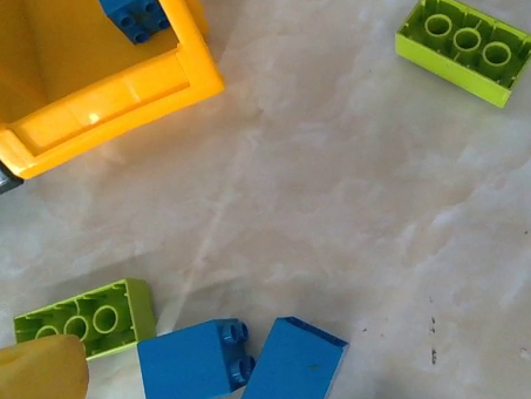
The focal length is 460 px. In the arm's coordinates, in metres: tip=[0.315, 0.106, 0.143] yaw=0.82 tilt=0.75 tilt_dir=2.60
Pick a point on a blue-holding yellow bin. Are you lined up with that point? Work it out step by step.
Blue-holding yellow bin: pixel (113, 113)
Going straight down, the gripper lands at: (366, 335)
Offset right in the image ~ -0.121 m
Offset up in the image ~ 0.110 m
Image right, in the arm's axes = (cos(yaw), sin(yaw)) = (cos(0.82), sin(0.82)) = (0.682, 0.731)
Image up, in the arm's axes = (-sin(yaw), cos(yaw)) = (-0.731, 0.682)
Move = offset right * image right + offset up * image up = -0.121 * (0.682, 0.731) + 0.110 * (-0.731, 0.682) = (-0.163, -0.013) m
Goal = tip + move = (0.315, 0.106) + (-0.163, -0.013) = (0.152, 0.093) m
Length of the move = sqrt((-0.163)**2 + (-0.013)**2) = 0.164 m
Lined up (within 0.02 m)? 0.164 >= 0.02, so no
